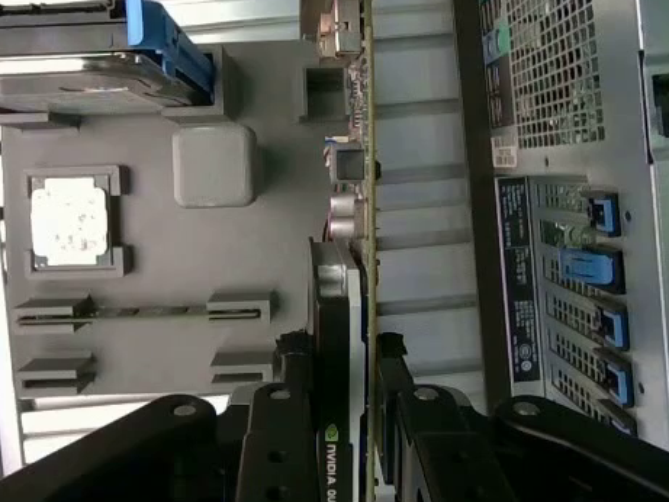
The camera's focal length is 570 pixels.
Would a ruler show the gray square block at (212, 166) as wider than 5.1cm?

nope

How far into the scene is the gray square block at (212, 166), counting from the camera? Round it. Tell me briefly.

20cm or so.

